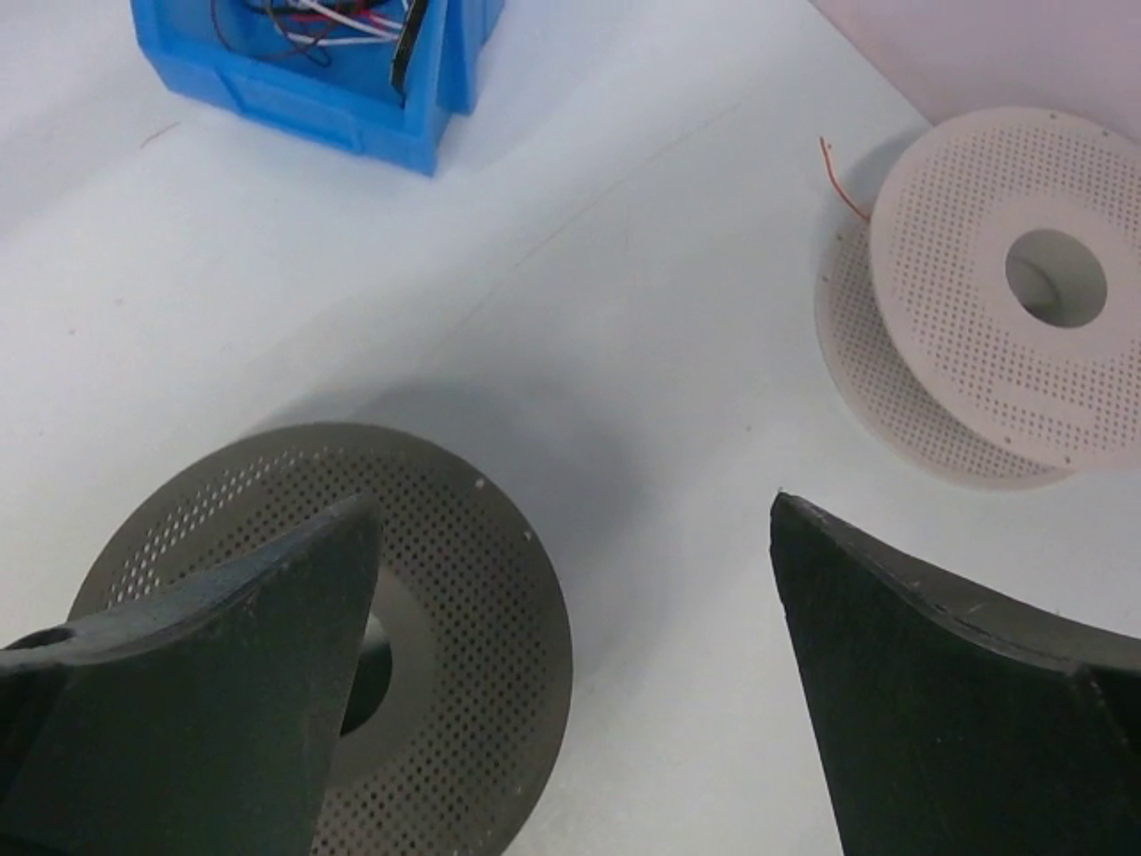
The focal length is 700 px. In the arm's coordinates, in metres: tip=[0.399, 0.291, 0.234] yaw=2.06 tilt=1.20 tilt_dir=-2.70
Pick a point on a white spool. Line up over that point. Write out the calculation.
White spool: pixel (997, 339)
Going straight down, the gripper lands at: (541, 581)
Gap right in the image ≈ 0.222 m
Gap up in the image ≈ 0.115 m
Image right, in the arm's axes = (cos(yaw), sin(yaw)) = (cos(2.06), sin(2.06)) = (-0.470, 0.883)
Image up, in the arm's axes = (-sin(yaw), cos(yaw)) = (-0.883, -0.470)
Move = gap right * image right + gap up * image up = 0.222 * (-0.470, 0.883) + 0.115 * (-0.883, -0.470) = (-0.206, 0.142) m
New position = tip + move = (0.399, 0.291) + (-0.206, 0.142) = (0.193, 0.433) m
Distance to move = sqrt((-0.206)^2 + 0.142^2) = 0.250 m
Lined up before moving (within 0.02 m)? 0.250 >= 0.02, so no
